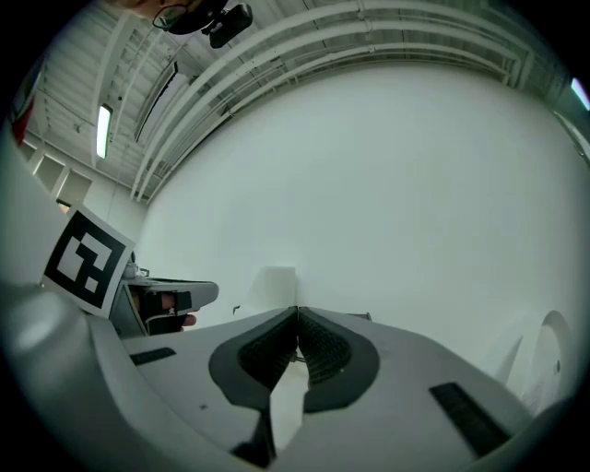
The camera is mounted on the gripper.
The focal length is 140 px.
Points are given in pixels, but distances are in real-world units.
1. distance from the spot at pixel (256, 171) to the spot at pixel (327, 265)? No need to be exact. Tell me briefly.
It comes to 49 cm.
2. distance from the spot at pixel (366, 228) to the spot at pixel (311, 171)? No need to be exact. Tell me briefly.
It comes to 25 cm.
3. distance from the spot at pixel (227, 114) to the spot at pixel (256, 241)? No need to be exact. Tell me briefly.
It comes to 139 cm.
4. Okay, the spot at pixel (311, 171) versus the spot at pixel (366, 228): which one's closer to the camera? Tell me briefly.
I'd say the spot at pixel (366, 228).
